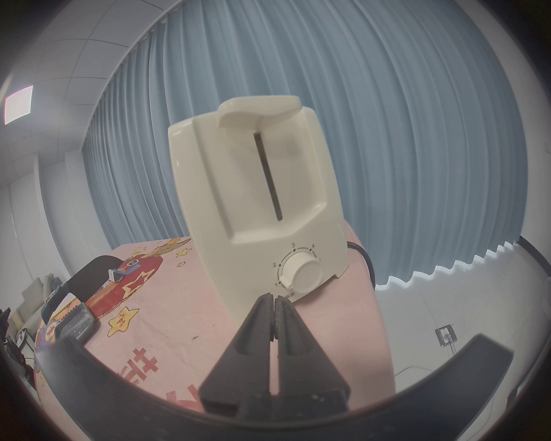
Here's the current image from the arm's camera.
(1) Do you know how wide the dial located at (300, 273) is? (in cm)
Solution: 3.1 cm
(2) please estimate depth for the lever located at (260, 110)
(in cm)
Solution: 7.6 cm
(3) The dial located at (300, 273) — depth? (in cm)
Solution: 10.1 cm
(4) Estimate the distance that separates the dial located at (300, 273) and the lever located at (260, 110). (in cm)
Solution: 10.9 cm
